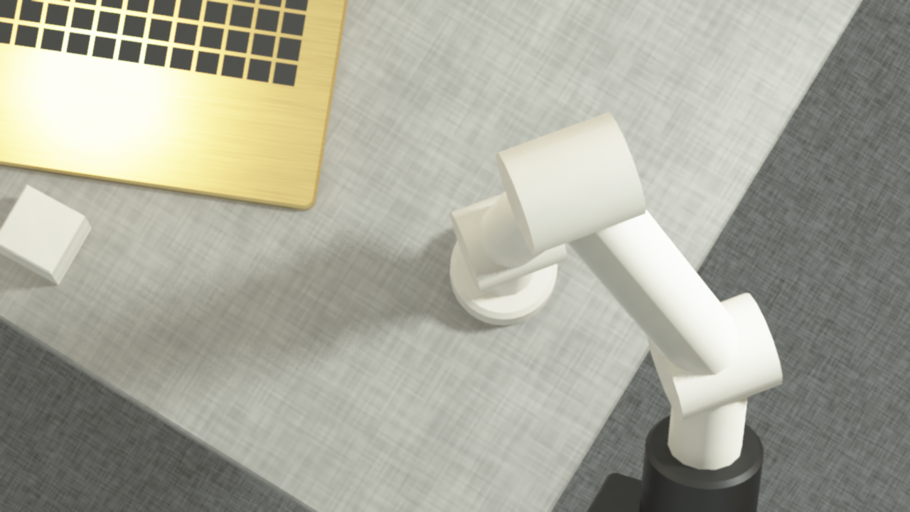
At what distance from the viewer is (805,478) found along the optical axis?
111.84 inches

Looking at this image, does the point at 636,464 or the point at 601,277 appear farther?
the point at 636,464

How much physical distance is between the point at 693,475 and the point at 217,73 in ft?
1.843

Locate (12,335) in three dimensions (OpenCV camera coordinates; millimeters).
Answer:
(-423, 76, 2857)

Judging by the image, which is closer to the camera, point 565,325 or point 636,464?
point 565,325

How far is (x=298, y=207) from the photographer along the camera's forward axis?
7.075 ft

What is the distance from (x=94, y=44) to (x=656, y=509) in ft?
2.001

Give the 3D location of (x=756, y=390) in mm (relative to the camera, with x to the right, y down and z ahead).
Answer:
(177, 79, 1757)

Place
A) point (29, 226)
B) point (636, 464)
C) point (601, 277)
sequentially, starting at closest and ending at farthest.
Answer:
point (601, 277) → point (29, 226) → point (636, 464)

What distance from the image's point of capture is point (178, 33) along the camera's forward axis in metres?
2.176

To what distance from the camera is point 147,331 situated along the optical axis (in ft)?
7.053

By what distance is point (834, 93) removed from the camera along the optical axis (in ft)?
9.544

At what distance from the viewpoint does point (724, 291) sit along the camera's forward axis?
113.09 inches

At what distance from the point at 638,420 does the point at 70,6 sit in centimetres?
87.7

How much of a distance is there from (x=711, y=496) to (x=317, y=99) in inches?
20.68

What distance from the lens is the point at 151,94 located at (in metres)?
2.169

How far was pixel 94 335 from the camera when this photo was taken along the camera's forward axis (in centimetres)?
214.9

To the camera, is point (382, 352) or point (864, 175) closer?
point (382, 352)

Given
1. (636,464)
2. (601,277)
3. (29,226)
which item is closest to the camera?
(601,277)

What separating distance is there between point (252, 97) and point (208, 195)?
3.07 inches

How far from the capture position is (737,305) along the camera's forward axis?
1754mm

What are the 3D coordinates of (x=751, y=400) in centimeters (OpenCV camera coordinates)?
(28.2, 13.8, 285.4)

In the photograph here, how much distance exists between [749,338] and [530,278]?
388 mm
